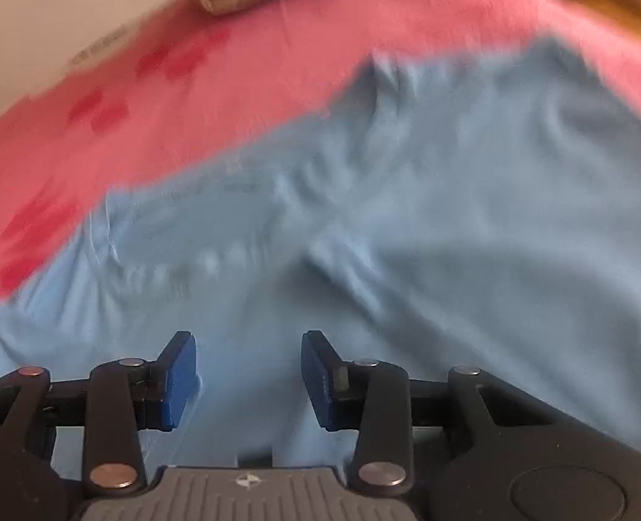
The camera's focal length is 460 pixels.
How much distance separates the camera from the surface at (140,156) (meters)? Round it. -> approx. 0.32 meters
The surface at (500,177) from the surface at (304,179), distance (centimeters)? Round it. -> approx. 10 centimeters
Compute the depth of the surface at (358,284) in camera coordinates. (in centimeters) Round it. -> approx. 18 centimeters
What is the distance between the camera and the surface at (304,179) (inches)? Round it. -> approx. 9 inches
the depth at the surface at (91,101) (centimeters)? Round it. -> approx. 42 centimeters
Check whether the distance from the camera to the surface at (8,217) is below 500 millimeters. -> yes
